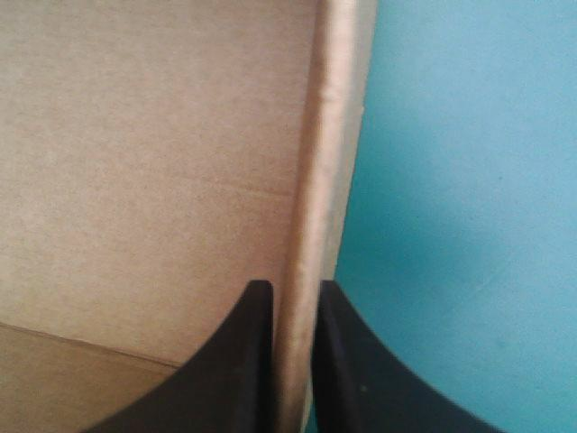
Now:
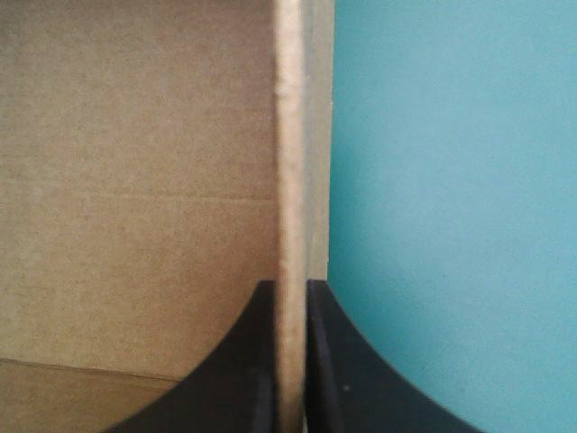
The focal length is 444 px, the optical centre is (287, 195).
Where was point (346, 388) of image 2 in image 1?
on the gripper
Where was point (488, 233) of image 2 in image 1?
[563, 106]
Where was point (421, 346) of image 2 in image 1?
[428, 281]
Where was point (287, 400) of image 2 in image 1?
moved
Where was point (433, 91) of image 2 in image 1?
out of view
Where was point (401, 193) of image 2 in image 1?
[421, 35]
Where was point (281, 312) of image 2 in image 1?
moved
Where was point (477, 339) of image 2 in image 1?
[517, 274]
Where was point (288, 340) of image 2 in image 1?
moved
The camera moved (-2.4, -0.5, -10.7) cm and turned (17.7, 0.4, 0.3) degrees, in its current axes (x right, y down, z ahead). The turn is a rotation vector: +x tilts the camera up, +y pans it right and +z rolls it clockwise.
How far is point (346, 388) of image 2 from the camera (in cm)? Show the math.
In image 1: it moves with the camera, so can't triangulate
Depth ~ 7.2 cm
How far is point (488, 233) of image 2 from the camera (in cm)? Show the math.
In image 1: (563, 106)
Lens distortion: small
With the camera's turn undone = (563, 106) rotated by (-17.7, -0.4, -0.3) degrees = (555, 243)
Disparity in x = 555 - 488 = 67 px
Pixels from centre = 555 - 287 = 268 px
Depth = (focal length * move right - pixels from centre * move ahead) / disparity = (444 * (-2.4) - 268 * (-10.7)) / 67 = (-1065.6 - (-2867.6)) / 67 = 1802 / 67 = 26.9 cm
